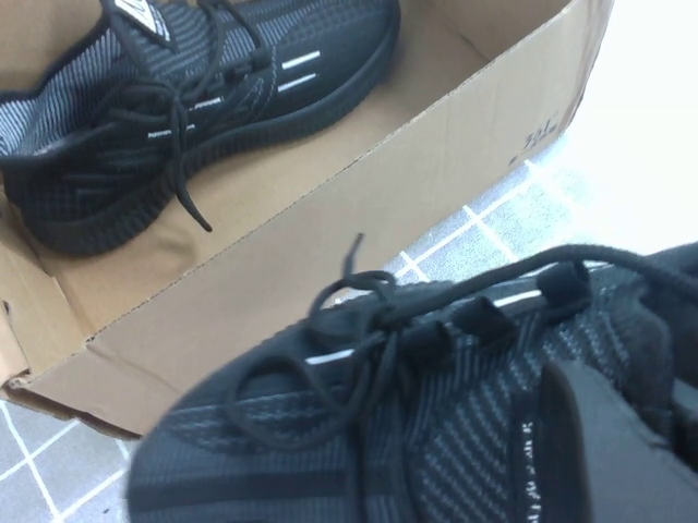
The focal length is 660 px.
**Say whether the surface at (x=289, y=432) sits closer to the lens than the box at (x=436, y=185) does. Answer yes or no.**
Yes.

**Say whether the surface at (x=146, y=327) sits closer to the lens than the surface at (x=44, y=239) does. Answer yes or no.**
Yes.

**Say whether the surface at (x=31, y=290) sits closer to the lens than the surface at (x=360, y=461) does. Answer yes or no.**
No.

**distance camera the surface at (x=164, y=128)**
14.2 inches.

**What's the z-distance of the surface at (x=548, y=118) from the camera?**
14.8 inches.

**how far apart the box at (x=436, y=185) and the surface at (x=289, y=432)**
8.7 inches.

